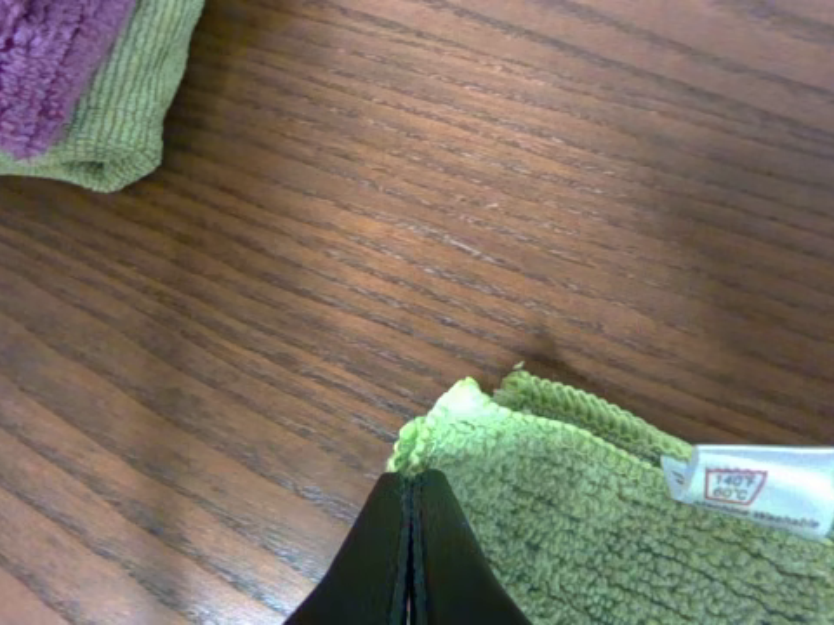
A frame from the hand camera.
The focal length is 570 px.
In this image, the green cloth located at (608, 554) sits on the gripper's right.
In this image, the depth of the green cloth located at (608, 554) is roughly 10.7 cm.
